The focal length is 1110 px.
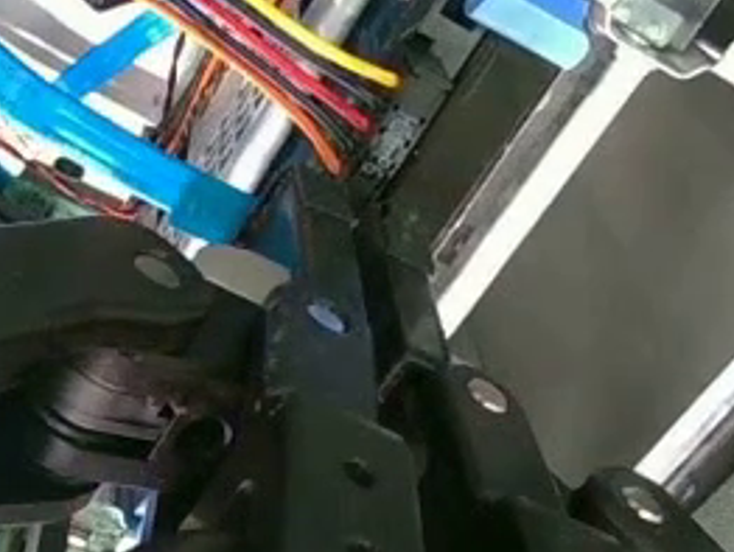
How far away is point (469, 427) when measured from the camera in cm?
12.4

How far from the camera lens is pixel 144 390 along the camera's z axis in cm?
11.2

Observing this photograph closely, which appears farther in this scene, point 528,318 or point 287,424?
point 528,318

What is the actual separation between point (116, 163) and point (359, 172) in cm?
3.5

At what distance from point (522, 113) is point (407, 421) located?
0.185 feet

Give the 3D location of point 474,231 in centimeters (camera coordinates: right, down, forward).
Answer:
(1.6, -0.7, 17.5)

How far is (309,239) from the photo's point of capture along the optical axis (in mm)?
142

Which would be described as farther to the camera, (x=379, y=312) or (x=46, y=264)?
(x=379, y=312)

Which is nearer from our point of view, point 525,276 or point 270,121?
point 270,121

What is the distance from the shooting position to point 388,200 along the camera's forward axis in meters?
0.17

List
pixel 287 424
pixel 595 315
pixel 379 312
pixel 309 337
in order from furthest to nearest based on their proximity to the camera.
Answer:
pixel 595 315 → pixel 379 312 → pixel 309 337 → pixel 287 424

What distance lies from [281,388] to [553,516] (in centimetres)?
2.9

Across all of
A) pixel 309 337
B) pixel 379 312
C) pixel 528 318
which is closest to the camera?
pixel 309 337

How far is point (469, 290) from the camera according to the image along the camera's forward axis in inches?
7.04

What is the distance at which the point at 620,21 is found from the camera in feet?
0.53

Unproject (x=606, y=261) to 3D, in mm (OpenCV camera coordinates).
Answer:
(55, -3, 261)

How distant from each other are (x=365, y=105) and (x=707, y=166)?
0.10 meters

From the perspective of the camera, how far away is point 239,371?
11.9 cm

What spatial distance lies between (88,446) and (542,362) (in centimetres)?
17.1

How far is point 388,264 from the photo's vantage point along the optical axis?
15.2cm

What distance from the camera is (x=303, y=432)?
96mm

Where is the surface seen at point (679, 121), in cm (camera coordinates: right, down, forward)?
(7.0, -3.5, 26.0)
